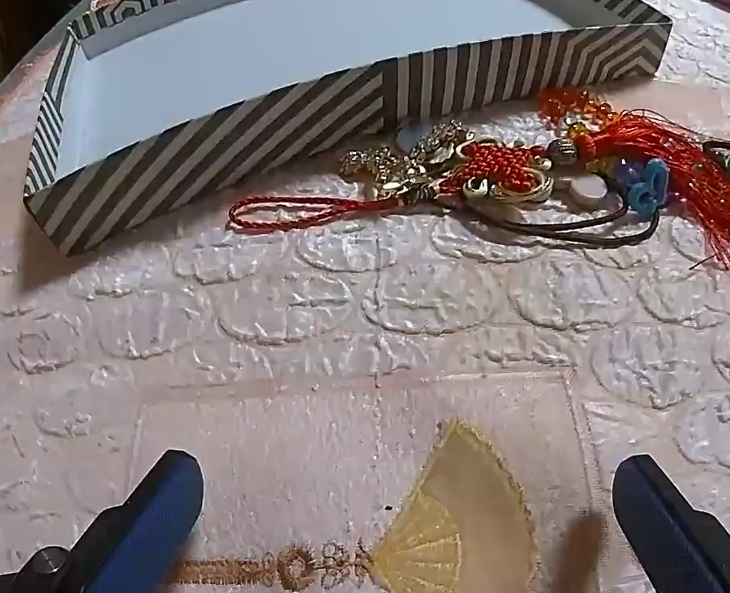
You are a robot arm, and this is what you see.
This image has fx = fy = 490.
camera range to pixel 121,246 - 18.3 cm
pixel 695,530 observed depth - 6.7 cm
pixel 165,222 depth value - 18.7 cm
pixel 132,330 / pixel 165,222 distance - 5.0 cm
